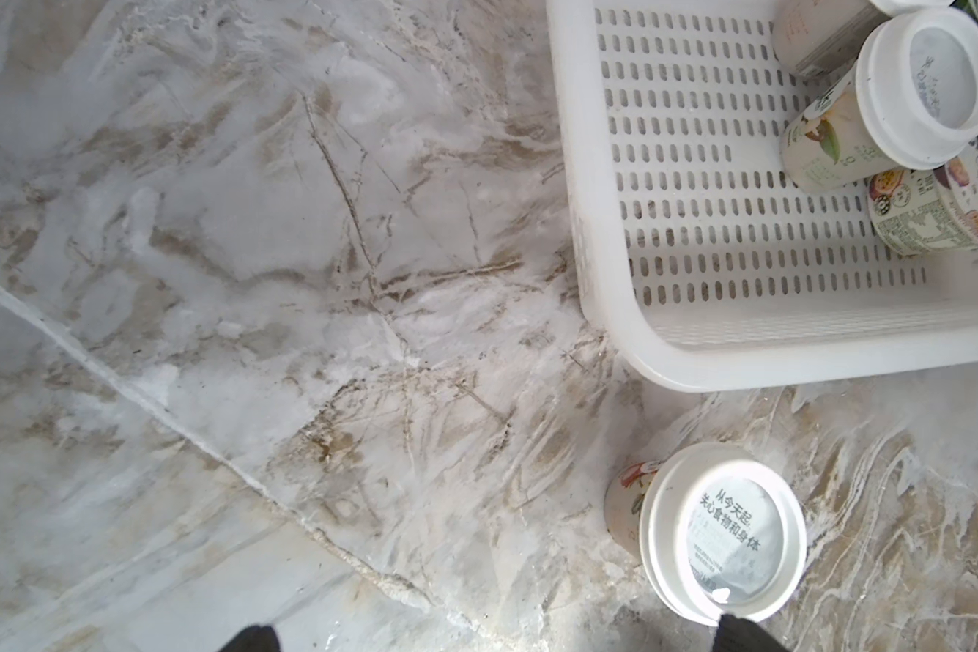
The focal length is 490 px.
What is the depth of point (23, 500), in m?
0.21
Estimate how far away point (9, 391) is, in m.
0.21
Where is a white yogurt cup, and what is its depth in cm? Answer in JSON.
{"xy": [719, 541], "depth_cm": 20.7}
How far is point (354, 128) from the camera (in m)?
0.26
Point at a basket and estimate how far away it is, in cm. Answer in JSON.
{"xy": [743, 284], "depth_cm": 29.8}
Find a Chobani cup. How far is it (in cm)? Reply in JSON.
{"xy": [910, 104], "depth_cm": 22.9}
